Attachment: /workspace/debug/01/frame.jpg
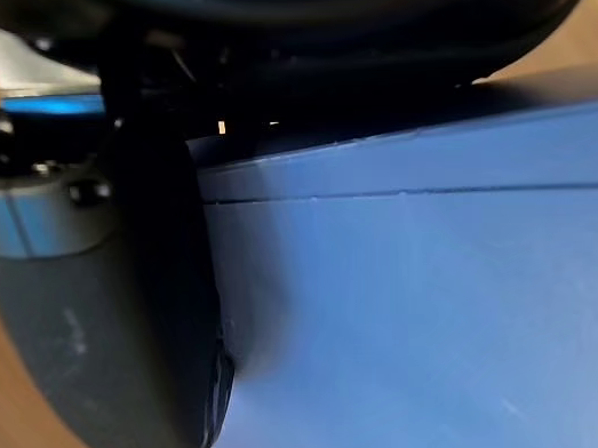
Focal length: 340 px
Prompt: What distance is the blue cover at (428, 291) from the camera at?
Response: 55 millimetres.

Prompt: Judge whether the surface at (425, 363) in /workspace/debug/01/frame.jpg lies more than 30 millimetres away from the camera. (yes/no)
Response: Yes.

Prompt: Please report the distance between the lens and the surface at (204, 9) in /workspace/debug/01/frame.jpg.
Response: 44 millimetres.

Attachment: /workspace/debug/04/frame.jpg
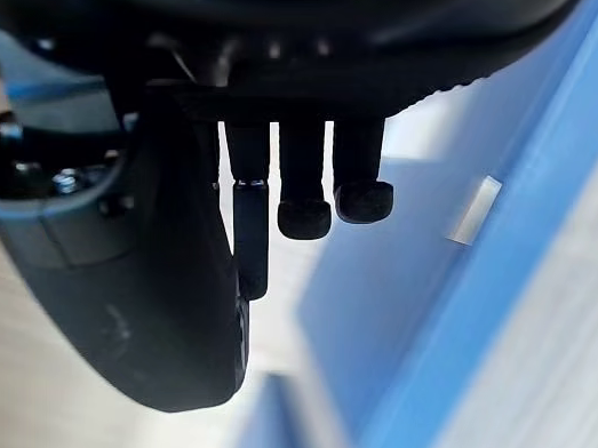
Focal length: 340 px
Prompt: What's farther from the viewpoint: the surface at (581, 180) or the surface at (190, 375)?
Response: The surface at (581, 180).

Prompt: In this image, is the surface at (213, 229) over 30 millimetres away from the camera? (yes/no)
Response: Yes.

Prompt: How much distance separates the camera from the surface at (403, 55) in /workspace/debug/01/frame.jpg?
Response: 55 millimetres.

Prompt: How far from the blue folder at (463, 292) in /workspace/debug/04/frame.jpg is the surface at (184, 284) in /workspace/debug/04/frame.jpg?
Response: 150 millimetres.

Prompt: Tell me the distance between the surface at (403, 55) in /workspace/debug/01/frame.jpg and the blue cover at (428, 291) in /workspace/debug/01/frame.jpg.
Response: 37 millimetres.

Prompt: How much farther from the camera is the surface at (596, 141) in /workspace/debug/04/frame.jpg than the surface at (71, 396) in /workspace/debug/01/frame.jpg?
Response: 102 millimetres.

